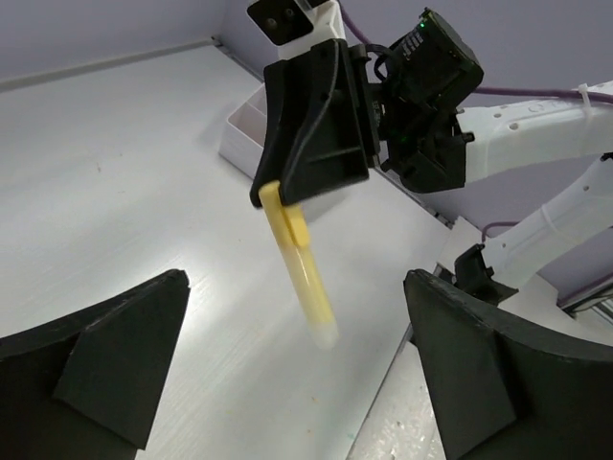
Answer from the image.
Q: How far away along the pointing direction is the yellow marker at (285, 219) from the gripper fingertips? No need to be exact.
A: 0.08 meters
